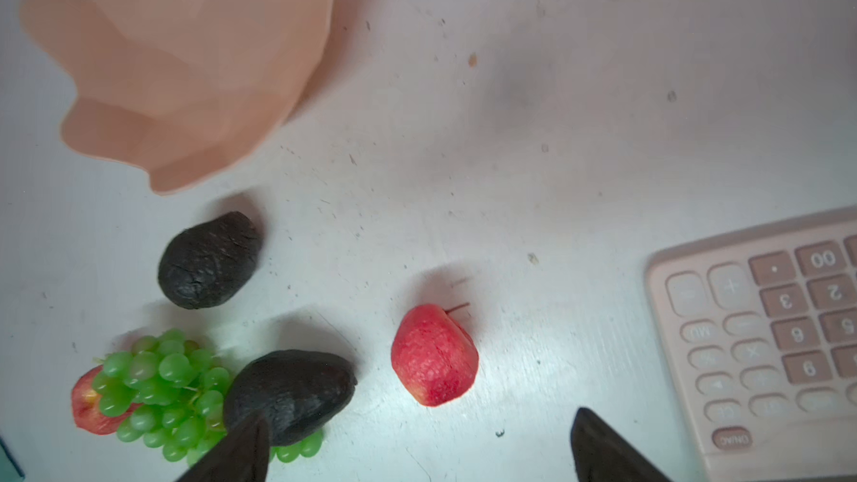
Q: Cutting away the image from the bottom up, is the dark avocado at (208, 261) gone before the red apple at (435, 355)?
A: no
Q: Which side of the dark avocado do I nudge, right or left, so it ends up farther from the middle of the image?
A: right
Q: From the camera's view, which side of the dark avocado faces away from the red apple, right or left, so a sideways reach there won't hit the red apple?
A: left
